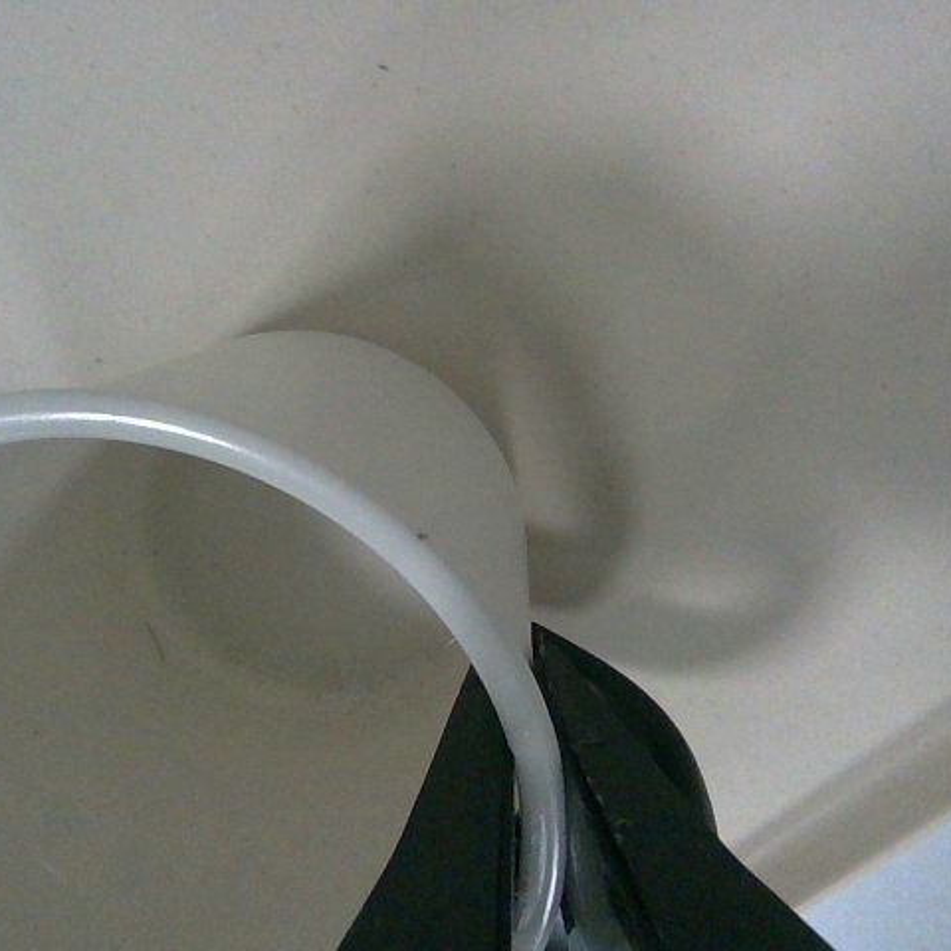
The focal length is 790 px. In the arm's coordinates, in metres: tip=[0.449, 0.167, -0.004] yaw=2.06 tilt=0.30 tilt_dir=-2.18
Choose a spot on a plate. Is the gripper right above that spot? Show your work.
Plate: pixel (678, 238)
Going straight down, the gripper lands at: (501, 525)
Offset right in the image: about 0.029 m
Offset up in the image: about 0.055 m
Image right, in the arm's axes = (cos(yaw), sin(yaw)) = (cos(2.06), sin(2.06)) = (-0.470, 0.883)
Image up, in the arm's axes = (-sin(yaw), cos(yaw)) = (-0.883, -0.470)
Move = offset right * image right + offset up * image up = 0.029 * (-0.470, 0.883) + 0.055 * (-0.883, -0.470) = (-0.062, 0.000) m
Goal = tip + move = (0.449, 0.167) + (-0.062, 0.000) = (0.387, 0.167) m
Length of the move = sqrt((-0.062)^2 + 0.000^2) = 0.062 m
Lined up (within 0.02 m)? 0.062 >= 0.02, so no
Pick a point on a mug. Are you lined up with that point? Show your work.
Mug: pixel (185, 656)
Going straight down, the gripper lands at: (501, 525)
Offset right in the image: about -0.067 m
Offset up in the image: about -0.034 m
Image right, in the arm's axes = (cos(yaw), sin(yaw)) = (cos(2.06), sin(2.06)) = (-0.470, 0.883)
Image up, in the arm's axes = (-sin(yaw), cos(yaw)) = (-0.883, -0.470)
Move = offset right * image right + offset up * image up = -0.067 * (-0.470, 0.883) + (-0.034) * (-0.883, -0.470) = (0.062, -0.043) m
Goal = tip + move = (0.449, 0.167) + (0.062, -0.043) = (0.511, 0.124) m
Length of the move = sqrt(0.062^2 + (-0.043)^2) = 0.075 m
Lined up (within 0.02 m)? 0.075 >= 0.02, so no
